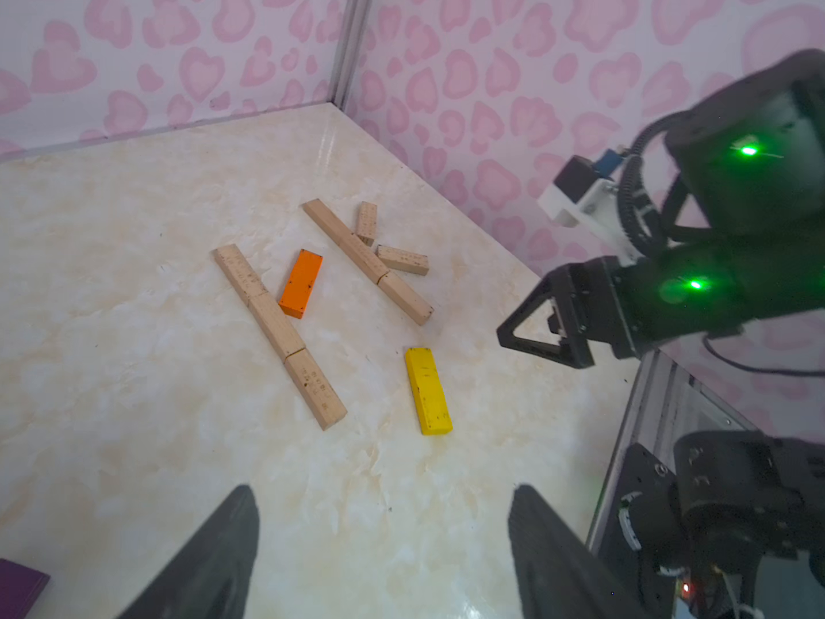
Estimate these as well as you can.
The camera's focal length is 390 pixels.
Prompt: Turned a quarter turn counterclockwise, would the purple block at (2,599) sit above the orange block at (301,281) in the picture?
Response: No

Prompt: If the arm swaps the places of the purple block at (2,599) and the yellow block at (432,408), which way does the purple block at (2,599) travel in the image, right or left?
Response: Right

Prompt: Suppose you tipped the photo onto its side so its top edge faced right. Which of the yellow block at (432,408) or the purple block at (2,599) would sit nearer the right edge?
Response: The yellow block

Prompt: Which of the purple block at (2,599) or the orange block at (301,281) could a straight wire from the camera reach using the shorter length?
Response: The purple block

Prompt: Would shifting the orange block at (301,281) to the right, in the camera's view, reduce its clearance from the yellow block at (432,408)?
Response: Yes

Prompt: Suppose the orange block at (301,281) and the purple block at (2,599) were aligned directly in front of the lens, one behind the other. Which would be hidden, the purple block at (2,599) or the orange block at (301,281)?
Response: The orange block

